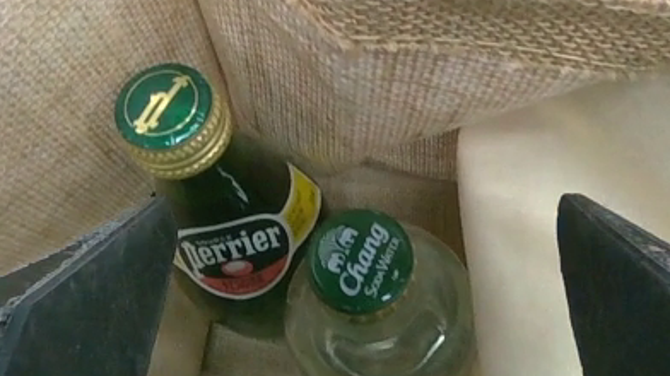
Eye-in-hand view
- If the arm slides the green-capped bottle at 246,209 to the right in the image, does that move it toward or away from the green cap at 359,253?
a: toward b: away from
- a
- Rotate this image 180 degrees: would the Chang bottle at 380,305 then appear higher than the green-capped bottle at 246,209?
a: no b: yes
- b
- Sweeping the green-capped bottle at 246,209 away from the Chang bottle at 380,305 means moving it which way in the image, left or right?
a: right b: left
- b
